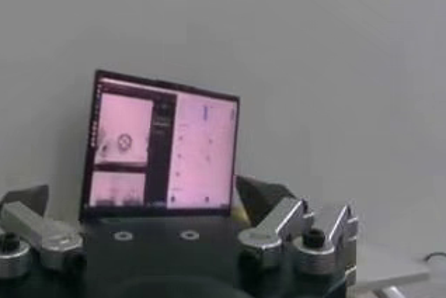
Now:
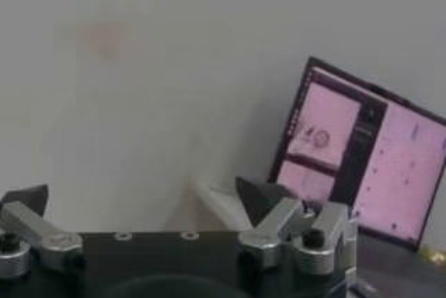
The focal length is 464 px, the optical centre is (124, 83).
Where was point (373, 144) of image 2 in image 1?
[172, 133]
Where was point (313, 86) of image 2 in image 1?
[105, 96]
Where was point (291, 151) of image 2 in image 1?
[98, 161]
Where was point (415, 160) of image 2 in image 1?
[211, 137]
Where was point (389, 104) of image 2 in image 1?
[178, 94]
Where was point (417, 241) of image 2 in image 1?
[228, 205]
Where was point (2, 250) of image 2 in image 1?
on the gripper
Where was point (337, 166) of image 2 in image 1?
[144, 162]
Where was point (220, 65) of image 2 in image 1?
[17, 95]
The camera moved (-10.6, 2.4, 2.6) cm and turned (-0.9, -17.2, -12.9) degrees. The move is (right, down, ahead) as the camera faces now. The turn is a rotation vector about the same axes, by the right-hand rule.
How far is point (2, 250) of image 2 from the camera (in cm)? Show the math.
Same point in image 1: it moves with the camera, so can't triangulate
Depth ≈ 14.8 cm
